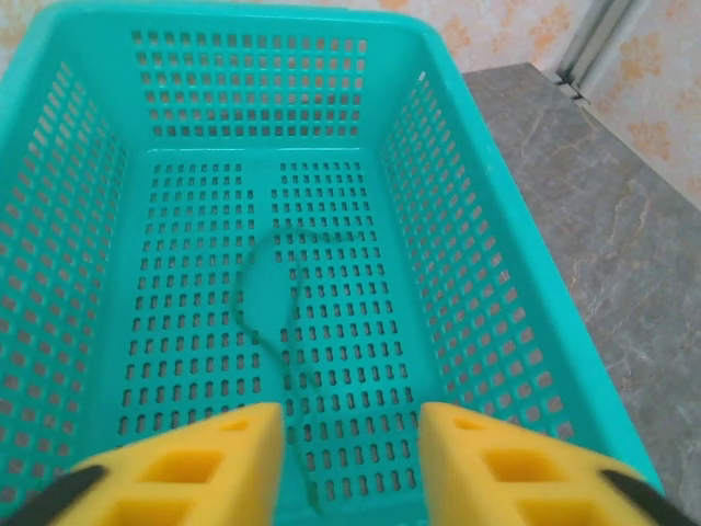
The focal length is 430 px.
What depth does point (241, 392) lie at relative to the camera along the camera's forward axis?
0.828 ft

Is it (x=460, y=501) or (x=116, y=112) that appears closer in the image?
(x=460, y=501)

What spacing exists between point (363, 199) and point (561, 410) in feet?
0.704

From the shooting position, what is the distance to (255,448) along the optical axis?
7.4 centimetres

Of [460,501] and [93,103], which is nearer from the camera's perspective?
[460,501]

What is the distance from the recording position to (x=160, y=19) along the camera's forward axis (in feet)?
0.943

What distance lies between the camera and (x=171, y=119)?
33.5 centimetres

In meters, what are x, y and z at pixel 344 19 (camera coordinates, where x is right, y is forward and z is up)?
(-0.001, 0.309, 0.177)

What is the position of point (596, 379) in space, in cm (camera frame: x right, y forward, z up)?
(9.8, 16.7, -4.5)

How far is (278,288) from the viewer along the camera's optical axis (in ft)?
0.950

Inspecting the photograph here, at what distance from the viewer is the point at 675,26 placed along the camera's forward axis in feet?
1.462

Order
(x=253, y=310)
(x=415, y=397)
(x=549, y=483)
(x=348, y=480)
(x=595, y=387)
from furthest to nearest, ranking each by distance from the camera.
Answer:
1. (x=253, y=310)
2. (x=415, y=397)
3. (x=348, y=480)
4. (x=595, y=387)
5. (x=549, y=483)

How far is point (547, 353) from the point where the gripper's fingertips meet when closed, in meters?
0.124

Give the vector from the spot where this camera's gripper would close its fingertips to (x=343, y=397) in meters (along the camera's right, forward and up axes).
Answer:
(-0.002, 0.160, -0.044)

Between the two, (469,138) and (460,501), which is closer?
(460,501)

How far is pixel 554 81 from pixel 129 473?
23.66 inches

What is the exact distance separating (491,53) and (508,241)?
0.358 metres

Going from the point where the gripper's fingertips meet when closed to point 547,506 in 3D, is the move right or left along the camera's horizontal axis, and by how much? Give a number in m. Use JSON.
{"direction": "right", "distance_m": 0.026}

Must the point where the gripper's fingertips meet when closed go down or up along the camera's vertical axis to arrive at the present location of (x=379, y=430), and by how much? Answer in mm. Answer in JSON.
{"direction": "down", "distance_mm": 60}

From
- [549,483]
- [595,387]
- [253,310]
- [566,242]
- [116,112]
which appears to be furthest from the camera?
[566,242]

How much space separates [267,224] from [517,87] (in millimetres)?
337

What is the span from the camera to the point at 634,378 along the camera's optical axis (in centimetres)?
28.8

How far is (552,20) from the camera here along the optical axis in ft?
1.566

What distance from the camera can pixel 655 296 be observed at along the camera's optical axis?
0.331m

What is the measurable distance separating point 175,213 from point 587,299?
12.37 inches

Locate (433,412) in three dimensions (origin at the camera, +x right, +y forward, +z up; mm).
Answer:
(18, 86, -30)
